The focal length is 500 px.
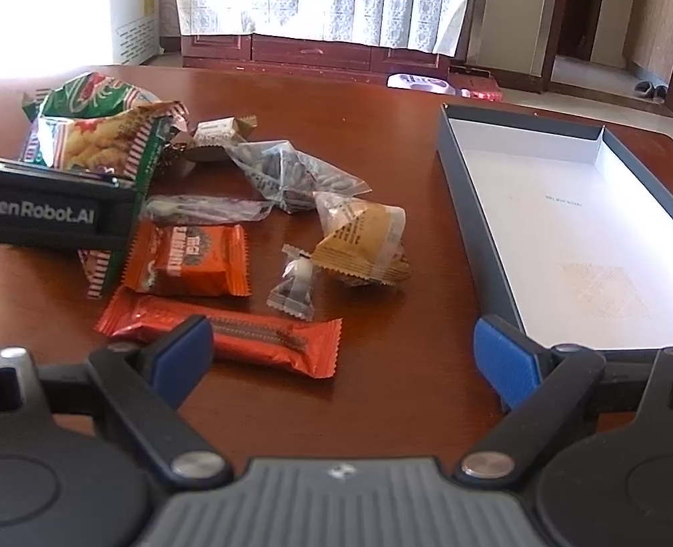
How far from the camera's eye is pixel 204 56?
192.7cm

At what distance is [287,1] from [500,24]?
3.327 ft

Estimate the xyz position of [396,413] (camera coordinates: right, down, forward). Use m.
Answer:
(0.026, 0.064, 0.216)

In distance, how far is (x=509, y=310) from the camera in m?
0.217

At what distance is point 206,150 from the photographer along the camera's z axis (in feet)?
1.222

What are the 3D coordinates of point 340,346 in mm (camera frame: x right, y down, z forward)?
(2, 37, 246)

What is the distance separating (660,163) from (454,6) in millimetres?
1471

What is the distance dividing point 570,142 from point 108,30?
188.7 cm

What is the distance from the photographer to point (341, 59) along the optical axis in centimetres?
187.1

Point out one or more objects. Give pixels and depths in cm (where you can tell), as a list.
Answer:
- long grey box (477, 219): 28.4 cm
- small clear-wrapped candy (295, 289)
- tan triangular packet (364, 239): 25.1 cm
- long orange bar wrapper (257, 336): 23.1 cm
- square orange packet (187, 262): 25.7 cm

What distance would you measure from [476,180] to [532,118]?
10.2 centimetres

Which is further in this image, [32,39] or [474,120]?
[32,39]

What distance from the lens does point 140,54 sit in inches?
78.18

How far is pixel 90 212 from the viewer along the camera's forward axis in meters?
0.136

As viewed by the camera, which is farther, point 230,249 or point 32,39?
point 32,39

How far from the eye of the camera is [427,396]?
22.4 cm

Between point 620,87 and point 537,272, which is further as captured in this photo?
point 620,87

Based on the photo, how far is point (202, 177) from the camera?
0.374 metres
